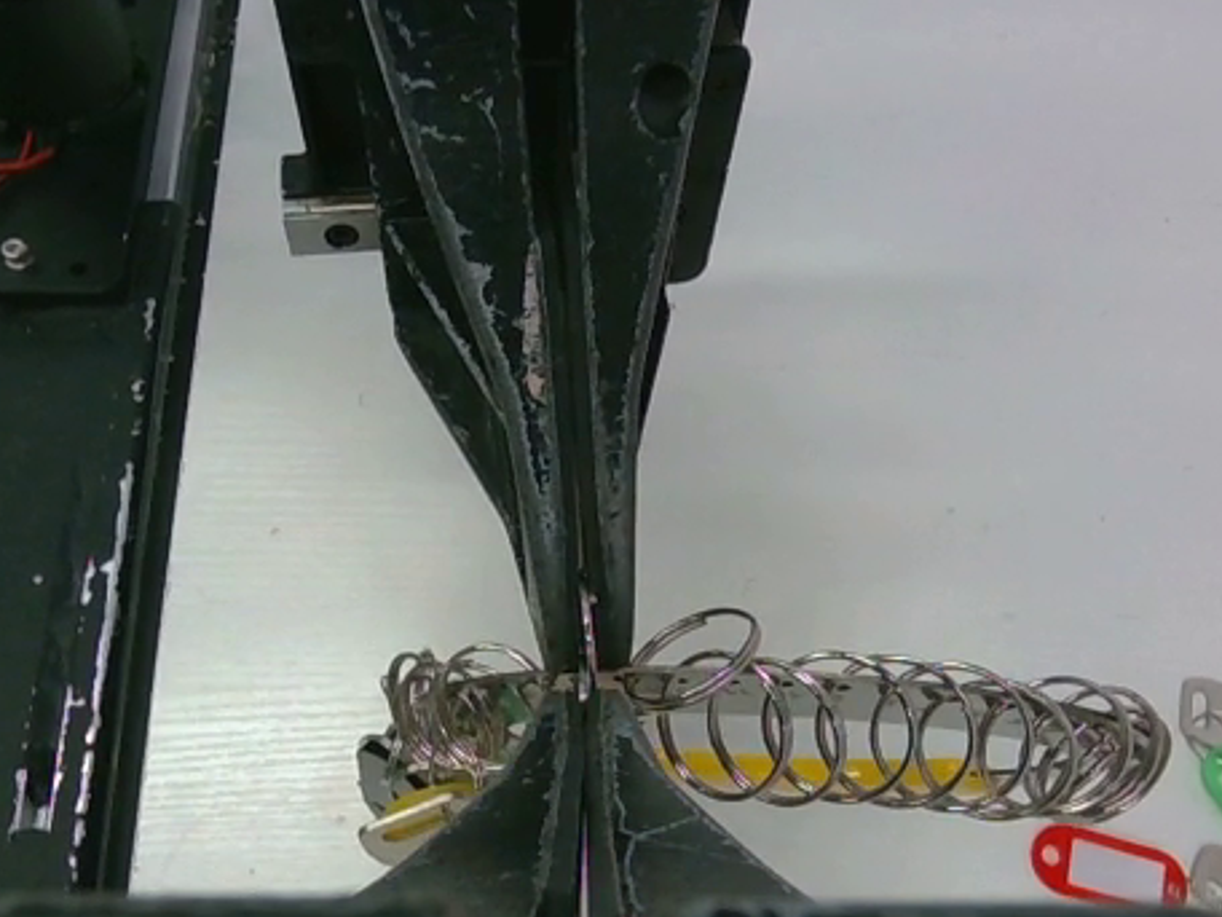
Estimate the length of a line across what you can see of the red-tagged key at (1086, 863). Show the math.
Actual size ≈ 4.8 cm
Endpoints: (1031, 858), (1184, 872)
Size in the image = √((1184 - 1031)² + (872 - 858)²) = 154 px
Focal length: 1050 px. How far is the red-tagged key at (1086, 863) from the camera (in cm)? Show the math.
Depth = focal length × actual size / size in the image = 1050 × 4.8 / 154 = 32.7 cm
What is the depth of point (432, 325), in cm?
18.0
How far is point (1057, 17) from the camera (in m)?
0.487
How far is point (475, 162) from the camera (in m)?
0.132
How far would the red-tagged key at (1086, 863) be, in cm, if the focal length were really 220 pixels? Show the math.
Depth = focal length × actual size / size in the image = 220 × 4.8 / 154 = 6.9 cm
